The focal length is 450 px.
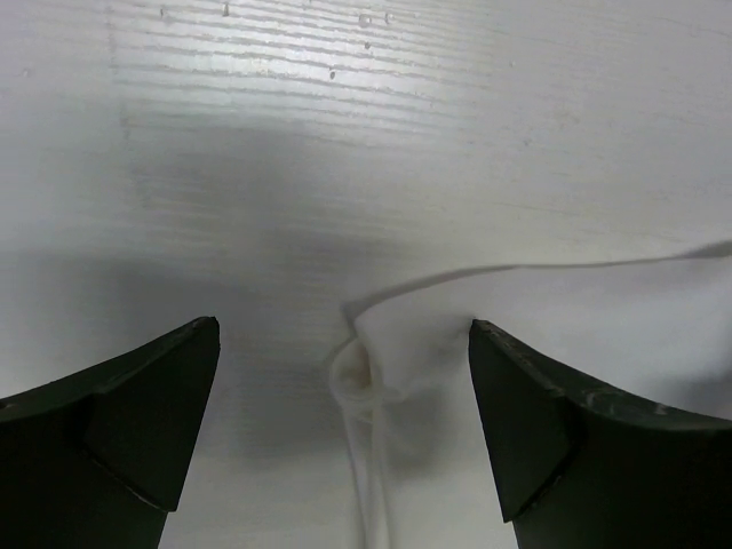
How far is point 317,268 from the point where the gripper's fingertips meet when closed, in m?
0.02

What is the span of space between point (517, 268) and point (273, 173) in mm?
98

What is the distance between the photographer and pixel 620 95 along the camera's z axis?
158 millimetres

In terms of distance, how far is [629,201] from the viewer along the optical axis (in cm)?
17.3

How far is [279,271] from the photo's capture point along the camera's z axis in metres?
0.16

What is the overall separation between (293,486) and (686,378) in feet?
0.59

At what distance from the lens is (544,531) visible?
89 millimetres

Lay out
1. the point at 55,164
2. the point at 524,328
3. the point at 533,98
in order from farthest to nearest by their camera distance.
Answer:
1. the point at 524,328
2. the point at 533,98
3. the point at 55,164

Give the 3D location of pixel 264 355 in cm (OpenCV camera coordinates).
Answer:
(-3.4, 2.8, 16.6)

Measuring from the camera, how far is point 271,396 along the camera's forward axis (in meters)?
0.17

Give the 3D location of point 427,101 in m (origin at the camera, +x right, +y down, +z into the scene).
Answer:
(0.023, -0.058, 0.147)

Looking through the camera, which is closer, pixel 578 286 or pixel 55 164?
pixel 55 164

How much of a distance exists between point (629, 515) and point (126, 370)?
9.7 cm

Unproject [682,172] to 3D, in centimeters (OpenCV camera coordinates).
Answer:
(12.7, -4.2, 17.4)

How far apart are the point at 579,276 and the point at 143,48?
17.1 centimetres

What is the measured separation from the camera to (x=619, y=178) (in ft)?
0.56

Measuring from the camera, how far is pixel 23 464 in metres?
0.07

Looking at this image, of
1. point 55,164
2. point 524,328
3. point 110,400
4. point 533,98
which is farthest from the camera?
point 524,328

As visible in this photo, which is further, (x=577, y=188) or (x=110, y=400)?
(x=577, y=188)

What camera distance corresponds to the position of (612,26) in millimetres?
150

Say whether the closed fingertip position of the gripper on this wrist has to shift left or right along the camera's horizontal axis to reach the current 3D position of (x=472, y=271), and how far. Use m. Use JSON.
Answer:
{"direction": "right", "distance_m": 0.049}

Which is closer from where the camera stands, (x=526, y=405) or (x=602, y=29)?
(x=526, y=405)

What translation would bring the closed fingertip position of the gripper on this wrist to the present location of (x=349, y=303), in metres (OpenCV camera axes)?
(0.002, -0.008, 0.016)

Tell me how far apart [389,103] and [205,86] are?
5.7 cm

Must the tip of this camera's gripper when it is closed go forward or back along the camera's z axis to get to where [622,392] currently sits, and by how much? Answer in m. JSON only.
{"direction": "back", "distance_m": 0.064}

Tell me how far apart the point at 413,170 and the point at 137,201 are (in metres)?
0.09

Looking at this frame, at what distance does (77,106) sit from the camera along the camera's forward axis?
0.424 ft
